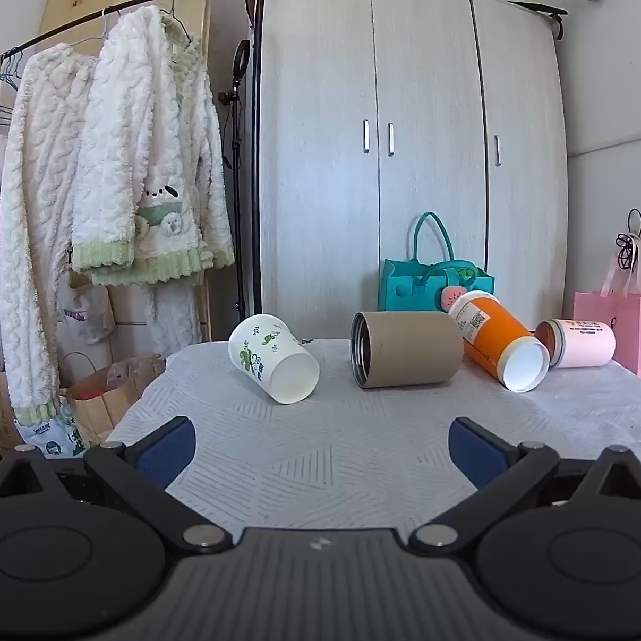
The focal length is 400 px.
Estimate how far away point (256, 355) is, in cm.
35.9
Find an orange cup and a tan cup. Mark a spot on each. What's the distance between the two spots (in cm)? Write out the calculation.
Orange cup: pixel (497, 341), depth ≈ 38.5 cm
Tan cup: pixel (396, 348), depth ≈ 36.0 cm
Offset across the image ≈ 11.5 cm
Depth offset = 38.5 - 36.0 = 2.5 cm
Distance = sqrt(offset across the image^2 + depth offset^2) = sqrt(11.5^2 + 2.5^2) = 11.8 cm
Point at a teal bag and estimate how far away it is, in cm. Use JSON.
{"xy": [411, 286], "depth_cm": 93.1}
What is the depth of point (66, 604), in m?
0.035
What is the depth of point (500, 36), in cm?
94.8
